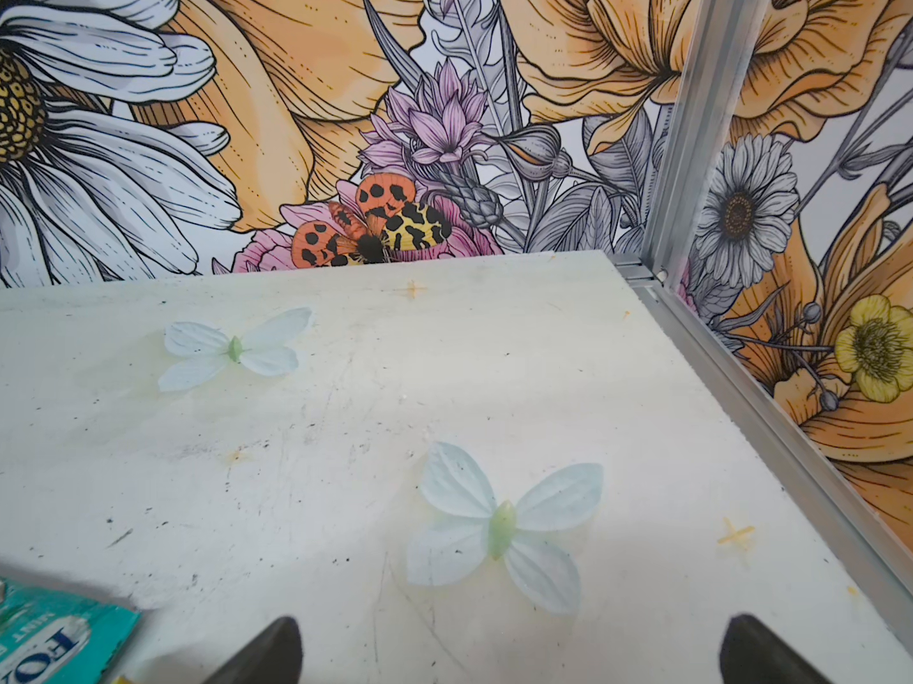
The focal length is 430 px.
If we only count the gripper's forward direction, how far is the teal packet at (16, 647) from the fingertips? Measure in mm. 38
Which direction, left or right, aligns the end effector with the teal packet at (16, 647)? left
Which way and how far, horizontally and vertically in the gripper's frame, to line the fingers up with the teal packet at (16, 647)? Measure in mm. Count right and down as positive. [-185, 62]
